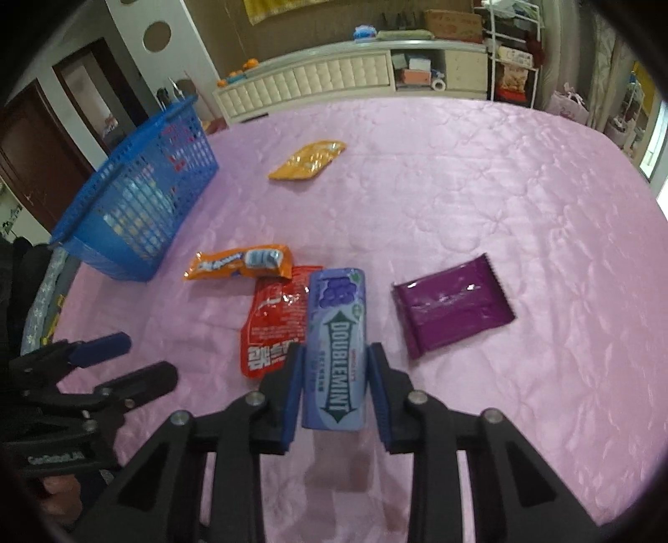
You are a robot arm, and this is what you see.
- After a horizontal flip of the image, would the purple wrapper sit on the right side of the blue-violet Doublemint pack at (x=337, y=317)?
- No
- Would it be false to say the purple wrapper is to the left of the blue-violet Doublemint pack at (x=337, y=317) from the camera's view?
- Yes
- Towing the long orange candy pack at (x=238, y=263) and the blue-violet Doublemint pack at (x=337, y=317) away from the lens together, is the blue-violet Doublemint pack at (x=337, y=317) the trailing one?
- Yes
